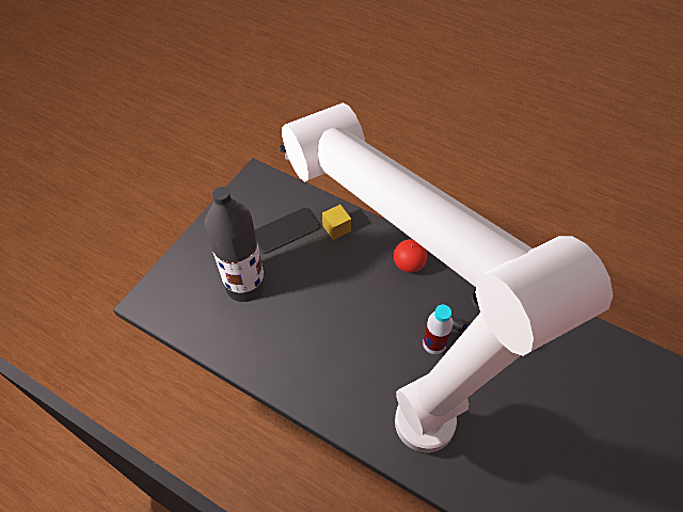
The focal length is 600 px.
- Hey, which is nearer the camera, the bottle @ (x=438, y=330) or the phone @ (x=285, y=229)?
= bottle
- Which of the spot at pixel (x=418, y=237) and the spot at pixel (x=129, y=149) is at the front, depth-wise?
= spot at pixel (x=418, y=237)
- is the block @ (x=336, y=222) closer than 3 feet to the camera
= No
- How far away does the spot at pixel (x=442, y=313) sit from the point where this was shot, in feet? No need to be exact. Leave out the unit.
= 4
